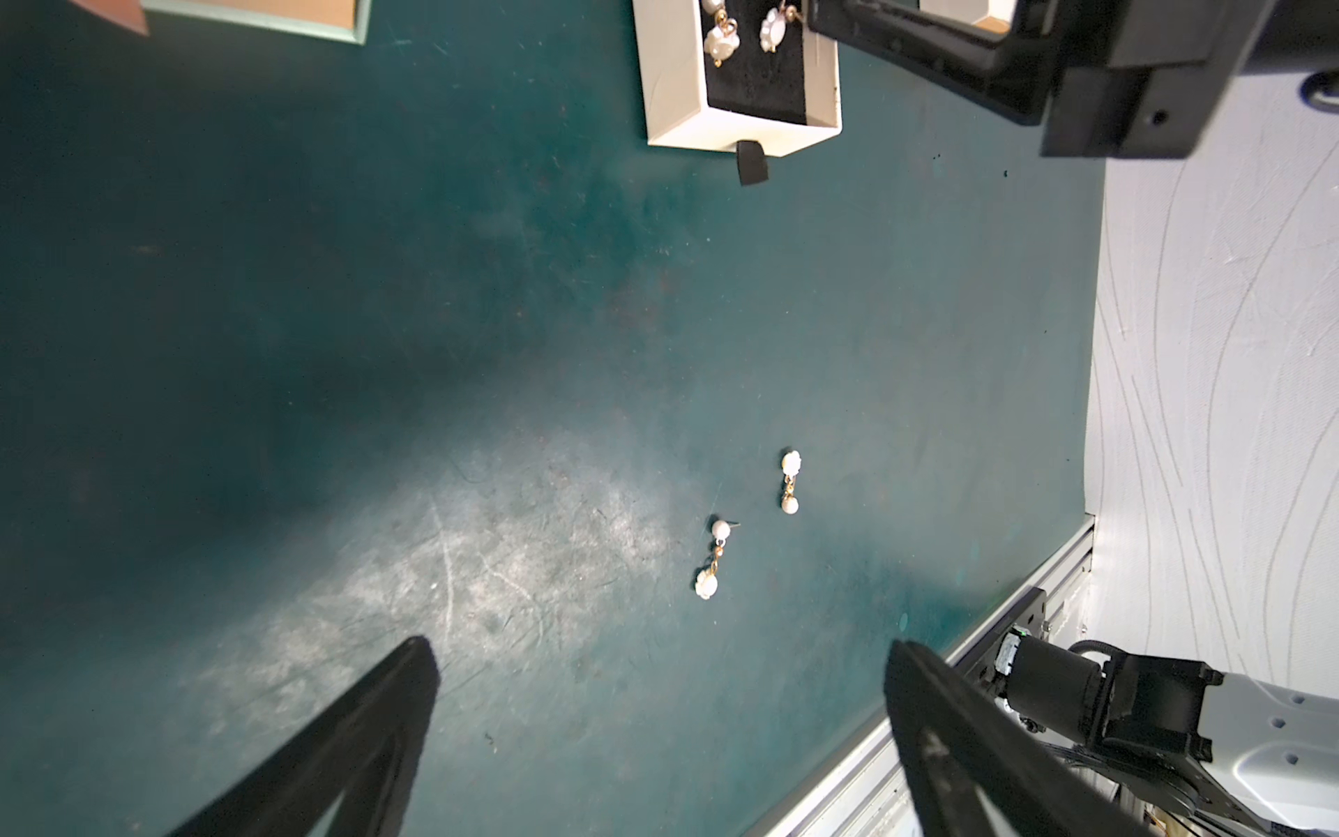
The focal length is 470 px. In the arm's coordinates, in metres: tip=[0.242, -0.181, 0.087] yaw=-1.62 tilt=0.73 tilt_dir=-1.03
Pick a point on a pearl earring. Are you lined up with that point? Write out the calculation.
Pearl earring: pixel (792, 457)
Spot straight below the gripper: (526, 551)
Offset right in the picture: about 0.134 m
Offset up in the picture: about 0.016 m
Picture right, in the arm's axes = (cos(yaw), sin(yaw)) = (cos(-1.62), sin(-1.62)) = (-0.049, -0.999)
Picture up, in the arm's axes = (-sin(yaw), cos(yaw)) = (0.999, -0.049)
Move = offset right * picture right + offset up * picture up = 0.134 * (-0.049, -0.999) + 0.016 * (0.999, -0.049) = (0.009, -0.135) m
Target = tip + move = (0.242, -0.181) + (0.009, -0.135) = (0.251, -0.316) m
Length of the move = sqrt(0.009^2 + (-0.135)^2) = 0.135 m
Lined up (within 0.02 m)? 0.135 >= 0.02, so no
